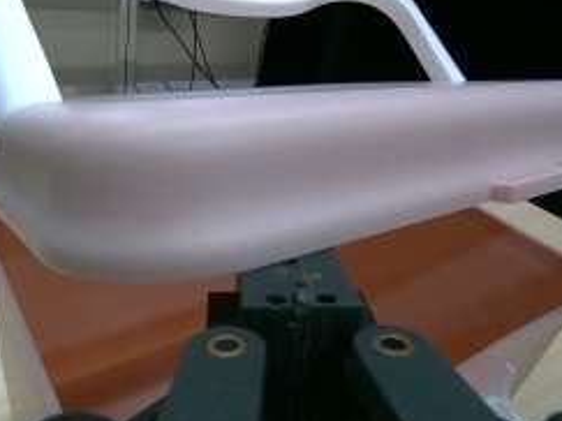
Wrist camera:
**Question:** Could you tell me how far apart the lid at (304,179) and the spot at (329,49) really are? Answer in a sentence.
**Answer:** It's about 1455 mm.

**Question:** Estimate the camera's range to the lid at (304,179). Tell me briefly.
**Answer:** Somewhere near 91 mm.

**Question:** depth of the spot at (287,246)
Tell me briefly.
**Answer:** 92 mm, roughly.

